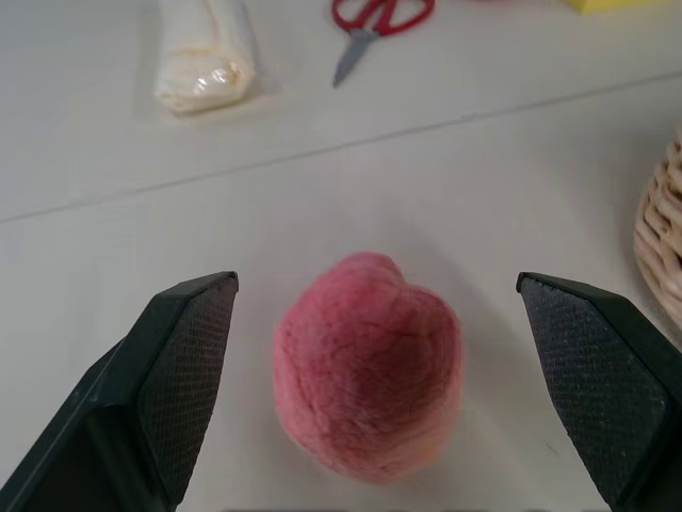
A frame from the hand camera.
Q: Could you estimate how far the single pink-red fruit @ [368, 379] is from the camera, in centimeters? No need to be exact. Tell me briefly.
A: Approximately 11 cm.
Q: Taking depth into account, what's the distance between the single pink-red fruit @ [368, 379] and the surface at [168, 340], in centimeters? No need to be exact. Tell me briefly.
A: Straight line: 6 cm.
Q: Calculate the distance from the surface at [317, 149] to the surface at [535, 329]. I need it in centimeters. No need to be exact. Tell me briefly.
A: Close to 17 cm.
Q: For the surface at [208, 44] and the surface at [195, 438], whose distance to the camera is larger? Tell me briefly.
A: The surface at [208, 44].
